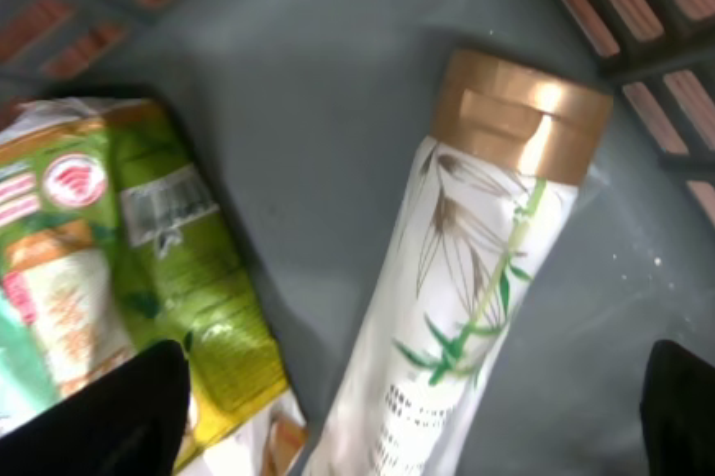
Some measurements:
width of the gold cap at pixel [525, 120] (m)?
Best guess: 0.025 m.

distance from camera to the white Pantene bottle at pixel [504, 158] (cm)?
Close to 13.5 cm.

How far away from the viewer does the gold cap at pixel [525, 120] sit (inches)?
The gold cap at pixel [525, 120] sits about 5.2 in away.

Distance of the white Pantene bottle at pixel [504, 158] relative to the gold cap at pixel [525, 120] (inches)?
approx 0.4 in

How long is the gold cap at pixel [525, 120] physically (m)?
I'd guess 0.043 m.

